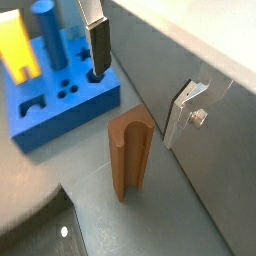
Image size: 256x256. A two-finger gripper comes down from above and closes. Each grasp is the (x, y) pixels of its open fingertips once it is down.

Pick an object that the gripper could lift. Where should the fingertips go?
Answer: [[97, 133], [164, 149]]

